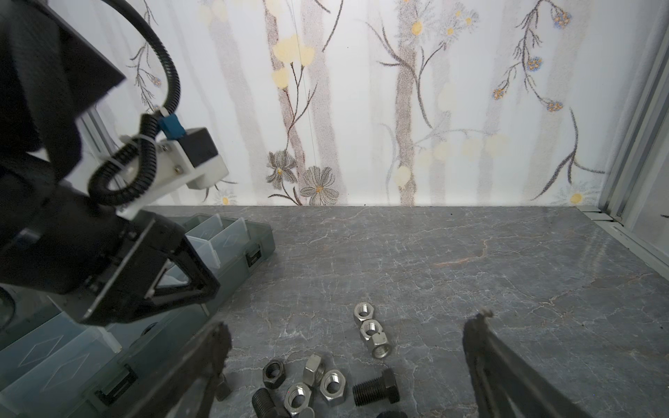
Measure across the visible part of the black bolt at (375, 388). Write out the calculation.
Actual span: about 4.1 cm
Edges: (353, 394), (396, 384)
Span in the image = sqrt((396 - 353)^2 + (394 - 384)^2) = 44 px
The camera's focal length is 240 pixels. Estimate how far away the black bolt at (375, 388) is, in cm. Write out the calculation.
Distance from the camera = focal length * actual span / span in the image = 240 * 4.1 / 44 = 22.4 cm
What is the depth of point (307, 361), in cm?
24.1
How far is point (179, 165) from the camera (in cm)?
18.0
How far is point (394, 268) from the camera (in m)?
0.369
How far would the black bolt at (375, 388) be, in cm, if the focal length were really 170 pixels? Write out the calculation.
Distance from the camera = focal length * actual span / span in the image = 170 * 4.1 / 44 = 15.8 cm
